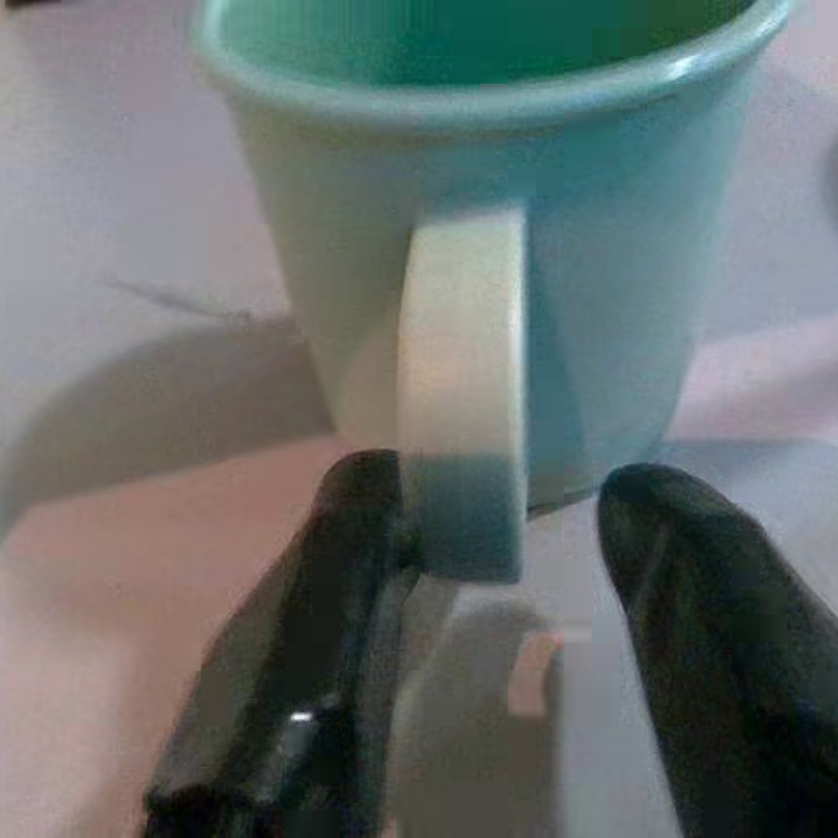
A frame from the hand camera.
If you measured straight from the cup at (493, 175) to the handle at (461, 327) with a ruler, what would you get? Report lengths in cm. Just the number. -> 1.9
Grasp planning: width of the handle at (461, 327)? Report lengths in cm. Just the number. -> 1.3
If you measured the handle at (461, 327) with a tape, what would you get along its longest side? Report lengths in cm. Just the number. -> 4.2
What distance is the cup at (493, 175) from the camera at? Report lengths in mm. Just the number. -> 79
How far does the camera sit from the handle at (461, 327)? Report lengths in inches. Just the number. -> 2.9
